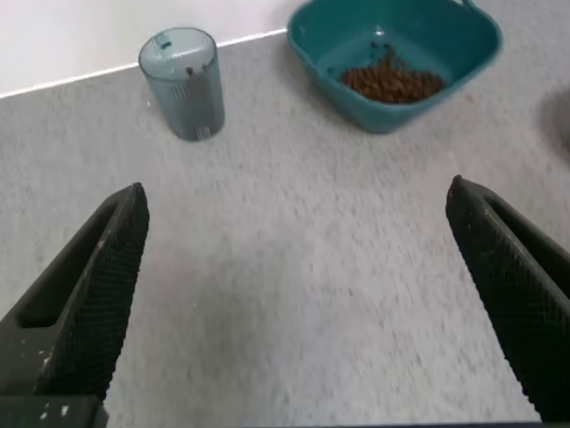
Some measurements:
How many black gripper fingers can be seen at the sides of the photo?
Two

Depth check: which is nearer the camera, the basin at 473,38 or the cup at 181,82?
The cup.

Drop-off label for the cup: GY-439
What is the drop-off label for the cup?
The drop-off label for the cup is GY-439.

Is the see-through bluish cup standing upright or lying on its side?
Standing upright

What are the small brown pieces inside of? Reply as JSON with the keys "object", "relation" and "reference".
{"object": "small brown pieces", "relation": "in", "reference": "teal bowl"}

